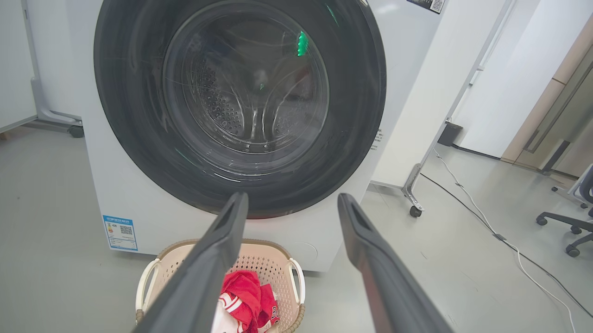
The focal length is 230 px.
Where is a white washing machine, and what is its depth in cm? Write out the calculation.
Pixel: (239, 94)
Edge pixels: (85, 135), (389, 135)
Apparent size = 389 - 85 = 304 px
Real size: about 58.7 cm
Distance = focal length * real size / apparent size = 230 * 58.7 / 304 = 44.4 cm
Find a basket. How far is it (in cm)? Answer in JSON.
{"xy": [264, 258], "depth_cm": 53.0}
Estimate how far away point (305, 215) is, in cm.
55.6
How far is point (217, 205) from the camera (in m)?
0.47
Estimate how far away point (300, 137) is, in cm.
46.4
